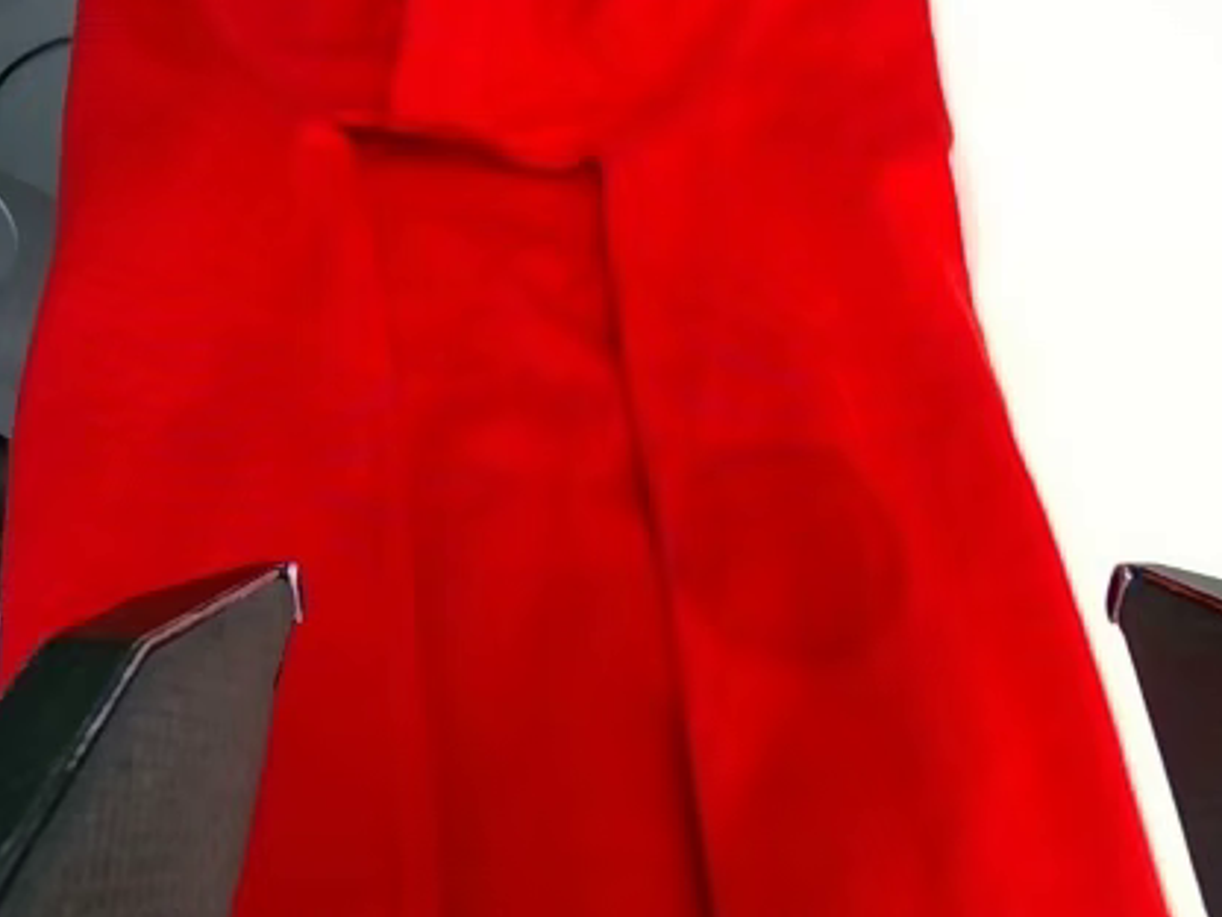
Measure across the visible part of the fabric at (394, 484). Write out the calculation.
Real span ~ 16.8 cm
Opposite edges: (13, 484), (1029, 484)
Apparent span = 1029 - 13 = 1016 px
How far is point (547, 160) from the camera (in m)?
0.235
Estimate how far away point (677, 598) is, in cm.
18.6
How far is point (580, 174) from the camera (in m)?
0.237
